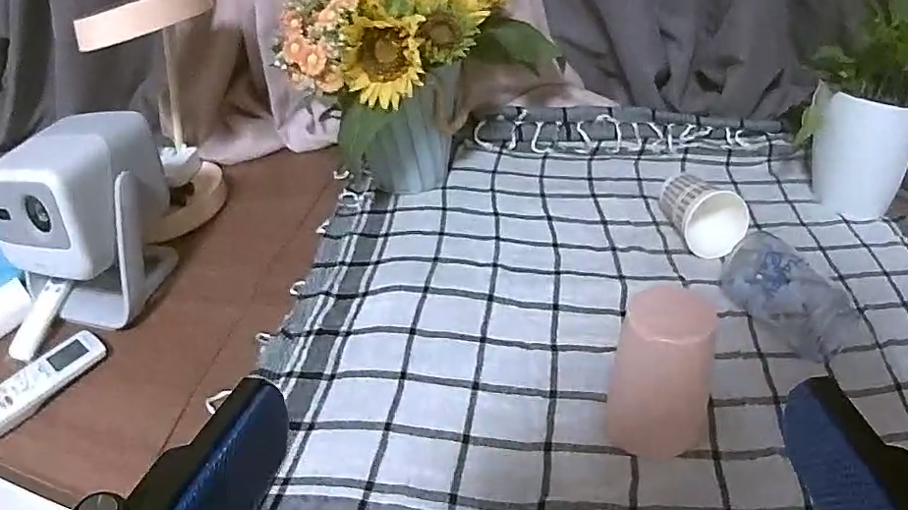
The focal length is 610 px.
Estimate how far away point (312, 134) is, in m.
0.84
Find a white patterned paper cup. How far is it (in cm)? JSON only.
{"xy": [703, 215], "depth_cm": 57.5}
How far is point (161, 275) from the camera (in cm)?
55.2
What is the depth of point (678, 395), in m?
0.36
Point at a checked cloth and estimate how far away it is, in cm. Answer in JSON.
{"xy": [445, 429], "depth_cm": 40.8}
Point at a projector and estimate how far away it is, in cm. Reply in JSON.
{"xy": [67, 213], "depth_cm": 40.3}
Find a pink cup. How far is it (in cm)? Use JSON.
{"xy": [661, 375], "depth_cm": 35.1}
